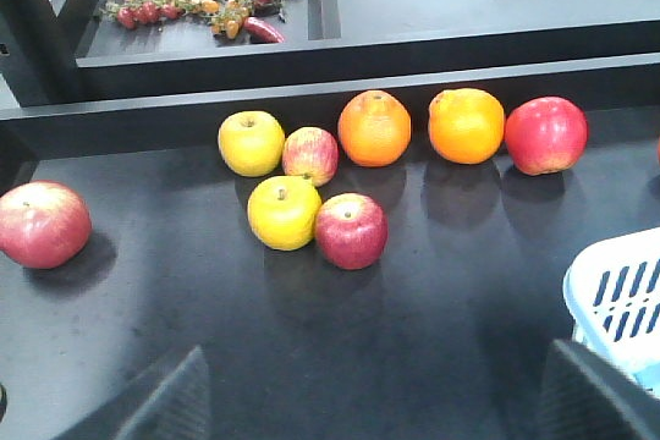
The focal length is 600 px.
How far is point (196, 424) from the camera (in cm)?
11.1
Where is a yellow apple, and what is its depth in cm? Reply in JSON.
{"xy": [251, 138], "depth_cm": 70.7}
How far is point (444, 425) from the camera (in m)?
0.527
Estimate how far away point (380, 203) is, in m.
0.717
